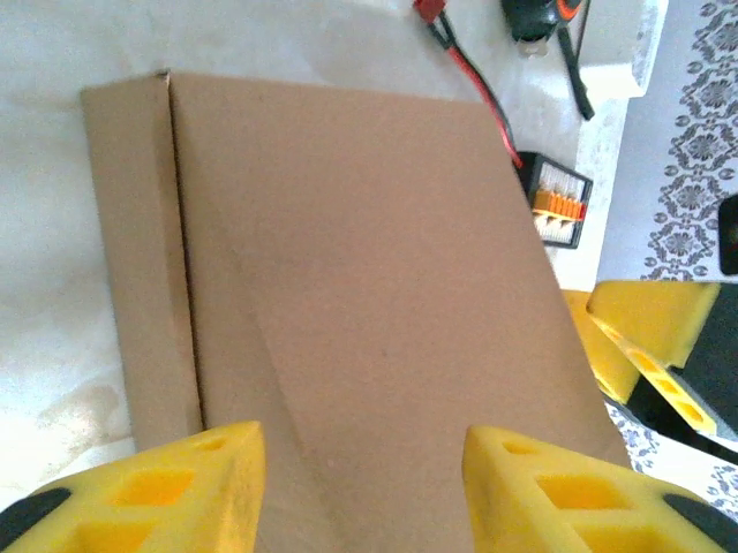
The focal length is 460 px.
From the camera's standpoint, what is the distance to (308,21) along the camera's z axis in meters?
0.181

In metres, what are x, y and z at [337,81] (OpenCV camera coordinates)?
(-0.011, -0.088, 0.199)

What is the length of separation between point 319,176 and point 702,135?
0.604 m

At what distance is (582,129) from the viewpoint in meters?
0.428

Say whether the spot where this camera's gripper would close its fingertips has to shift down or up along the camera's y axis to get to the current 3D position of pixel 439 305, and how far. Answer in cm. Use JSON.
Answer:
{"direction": "up", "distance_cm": 2.6}

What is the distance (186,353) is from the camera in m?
0.120

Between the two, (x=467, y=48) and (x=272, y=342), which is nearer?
(x=272, y=342)

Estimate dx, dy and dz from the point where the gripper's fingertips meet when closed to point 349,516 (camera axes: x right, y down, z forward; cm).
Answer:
(-0.3, 1.8, 0.6)

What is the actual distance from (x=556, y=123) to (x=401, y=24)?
215mm

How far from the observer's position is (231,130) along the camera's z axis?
0.110 meters

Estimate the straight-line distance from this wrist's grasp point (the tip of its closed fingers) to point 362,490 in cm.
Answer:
1.8

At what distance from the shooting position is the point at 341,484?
0.102m

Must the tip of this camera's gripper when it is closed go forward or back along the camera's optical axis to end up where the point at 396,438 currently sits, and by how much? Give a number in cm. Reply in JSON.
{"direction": "forward", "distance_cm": 2.1}

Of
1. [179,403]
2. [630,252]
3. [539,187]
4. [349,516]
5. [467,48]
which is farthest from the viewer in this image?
[630,252]

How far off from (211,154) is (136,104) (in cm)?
2.3

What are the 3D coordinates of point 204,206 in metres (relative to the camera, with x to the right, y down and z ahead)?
(-0.036, -0.017, 0.105)

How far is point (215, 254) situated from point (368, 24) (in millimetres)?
152

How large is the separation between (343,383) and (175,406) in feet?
0.170

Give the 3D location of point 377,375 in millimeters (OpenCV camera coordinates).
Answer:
(4, 25, 118)

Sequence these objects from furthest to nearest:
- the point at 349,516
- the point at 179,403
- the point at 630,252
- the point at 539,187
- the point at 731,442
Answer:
the point at 630,252
the point at 539,187
the point at 731,442
the point at 179,403
the point at 349,516

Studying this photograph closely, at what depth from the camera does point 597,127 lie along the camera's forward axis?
0.456 m

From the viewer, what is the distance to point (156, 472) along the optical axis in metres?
0.071

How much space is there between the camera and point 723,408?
150 mm

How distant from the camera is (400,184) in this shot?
146mm

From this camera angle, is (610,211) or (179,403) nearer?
(179,403)

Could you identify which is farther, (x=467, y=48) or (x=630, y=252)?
(x=630, y=252)

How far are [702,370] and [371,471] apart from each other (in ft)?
0.401
